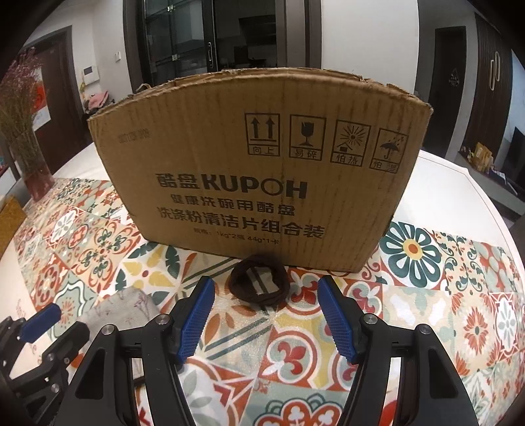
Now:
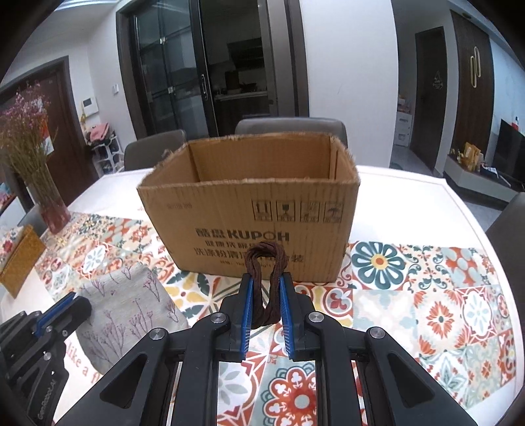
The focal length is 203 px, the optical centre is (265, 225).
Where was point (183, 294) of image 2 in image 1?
[145, 274]
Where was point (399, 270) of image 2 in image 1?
[435, 263]
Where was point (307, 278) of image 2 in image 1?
[323, 263]
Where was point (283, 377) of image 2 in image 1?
[276, 413]
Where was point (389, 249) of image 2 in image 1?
[422, 235]
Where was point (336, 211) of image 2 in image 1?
[395, 149]
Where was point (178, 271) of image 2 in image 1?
[144, 242]
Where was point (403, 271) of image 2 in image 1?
[439, 265]
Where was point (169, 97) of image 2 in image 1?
[173, 66]
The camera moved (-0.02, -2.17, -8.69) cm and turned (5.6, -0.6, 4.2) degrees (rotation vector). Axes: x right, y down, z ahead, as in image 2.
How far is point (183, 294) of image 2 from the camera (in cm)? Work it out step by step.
In image 1: (145, 274)
Lens distortion: too large to triangulate
Depth ~ 26.0 cm
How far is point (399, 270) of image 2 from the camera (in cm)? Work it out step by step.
In image 1: (435, 263)
Lens distortion: too large to triangulate
Depth ~ 24.8 cm
